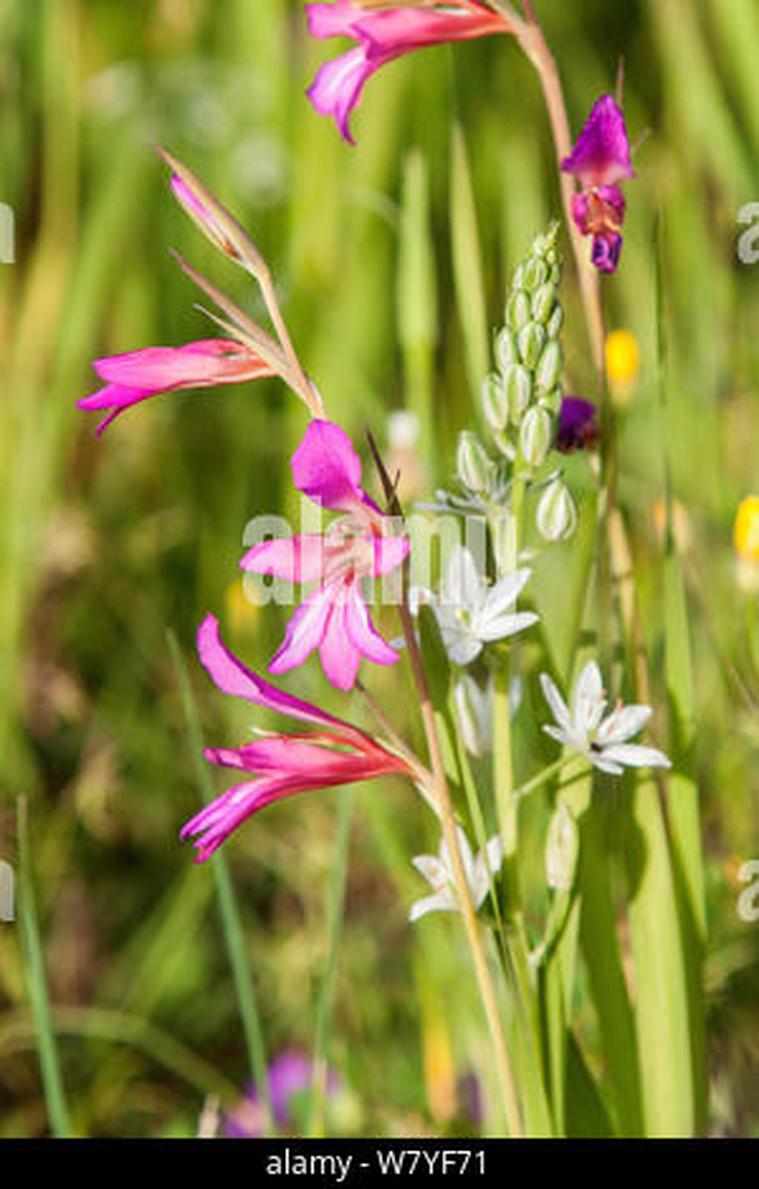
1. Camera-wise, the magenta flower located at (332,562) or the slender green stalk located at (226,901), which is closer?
That's the magenta flower.
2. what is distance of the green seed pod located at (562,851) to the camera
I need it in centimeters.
It's about 33.9 centimeters away.
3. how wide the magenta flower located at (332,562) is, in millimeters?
Somewhere near 24 millimeters.
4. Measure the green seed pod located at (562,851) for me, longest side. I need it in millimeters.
Somewhere around 14 millimeters.
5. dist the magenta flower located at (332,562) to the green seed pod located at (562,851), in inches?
Looks like 2.6 inches.
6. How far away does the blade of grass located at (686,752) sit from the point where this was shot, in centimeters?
35.7 centimeters from the camera.
